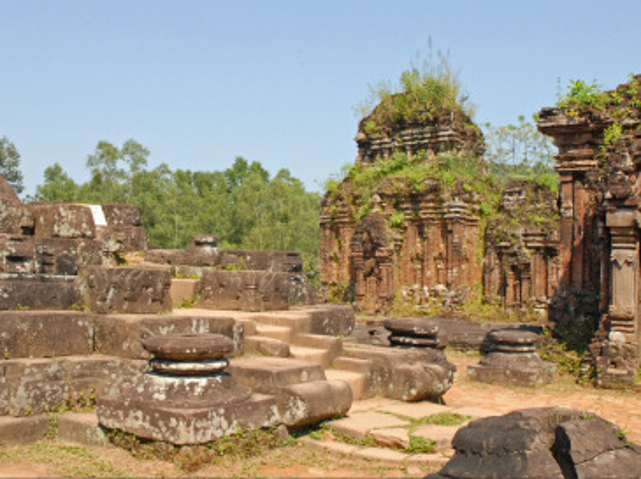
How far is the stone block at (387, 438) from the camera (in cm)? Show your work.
Edges: (369, 436), (409, 437)
Real span ≈ 32.3 cm
Span in pixels = √((409 - 369)² + (437 - 436)²) = 40 px
Focal length ≈ 820 px
Depth = focal length · real span / span in pixels = 820 · 32.3 / 40 = 662.1 cm
